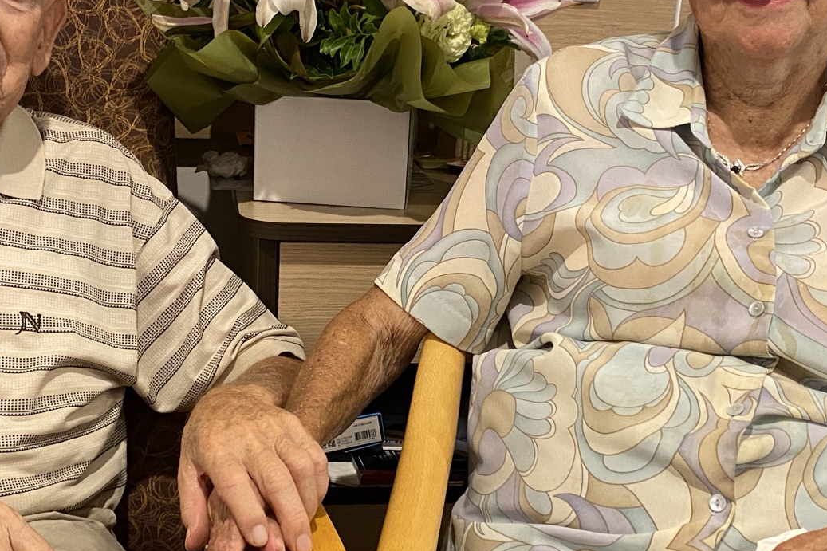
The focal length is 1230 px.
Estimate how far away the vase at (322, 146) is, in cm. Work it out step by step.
Endpoints: (254, 153), (409, 153)
Physical span ≈ 18.3 cm
Apparent span = 409 − 254 = 155 px
Distance from the camera = focal length × physical span / apparent span = 1230 × 18.3 / 155 = 145.2 cm
